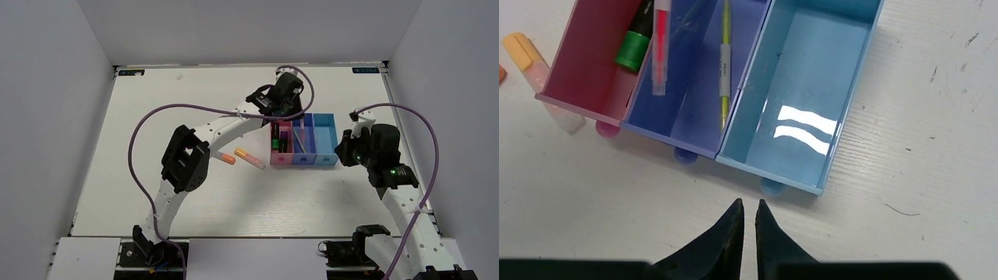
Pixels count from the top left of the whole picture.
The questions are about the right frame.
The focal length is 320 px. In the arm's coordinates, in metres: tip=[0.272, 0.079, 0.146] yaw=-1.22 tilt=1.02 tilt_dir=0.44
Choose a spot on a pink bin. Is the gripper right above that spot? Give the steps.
Pink bin: at (586, 59)
Going straight down, the gripper lands at: (777, 209)
Error right in the picture ~ -0.159 m
Error up in the picture ~ 0.124 m
Picture right, in the arm's axes = (cos(yaw), sin(yaw)) = (cos(-1.22), sin(-1.22)) = (0.344, -0.939)
Picture up, in the arm's axes = (-sin(yaw), cos(yaw)) = (0.939, 0.344)
Move = error right * picture right + error up * picture up = -0.159 * (0.344, -0.939) + 0.124 * (0.939, 0.344) = (0.062, 0.192) m
New position = tip + move = (0.272, 0.079) + (0.062, 0.192) = (0.334, 0.271) m
Distance to move = sqrt(0.062**2 + 0.192**2) = 0.202 m
Lined up (within 0.02 m)? 0.202 >= 0.02, so no
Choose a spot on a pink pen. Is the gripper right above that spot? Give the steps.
Pink pen: at (662, 30)
Going straight down, the gripper lands at: (777, 209)
Error right in the picture ~ -0.064 m
Error up in the picture ~ 0.112 m
Picture right, in the arm's axes = (cos(yaw), sin(yaw)) = (cos(-1.22), sin(-1.22)) = (0.344, -0.939)
Picture up, in the arm's axes = (-sin(yaw), cos(yaw)) = (0.939, 0.344)
Move = error right * picture right + error up * picture up = -0.064 * (0.344, -0.939) + 0.112 * (0.939, 0.344) = (0.083, 0.099) m
New position = tip + move = (0.272, 0.079) + (0.083, 0.099) = (0.355, 0.178) m
Distance to move = sqrt(0.083**2 + 0.099**2) = 0.129 m
Lined up (within 0.02 m)? 0.129 >= 0.02, so no
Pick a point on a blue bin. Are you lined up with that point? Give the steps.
Blue bin: at (693, 92)
Going straight down, the gripper lands at: (777, 209)
Error right in the picture ~ -0.078 m
Error up in the picture ~ 0.107 m
Picture right, in the arm's axes = (cos(yaw), sin(yaw)) = (cos(-1.22), sin(-1.22)) = (0.344, -0.939)
Picture up, in the arm's axes = (-sin(yaw), cos(yaw)) = (0.939, 0.344)
Move = error right * picture right + error up * picture up = -0.078 * (0.344, -0.939) + 0.107 * (0.939, 0.344) = (0.074, 0.110) m
New position = tip + move = (0.272, 0.079) + (0.074, 0.110) = (0.346, 0.189) m
Distance to move = sqrt(0.074**2 + 0.110**2) = 0.133 m
Lined up (within 0.02 m)? 0.133 >= 0.02, so no
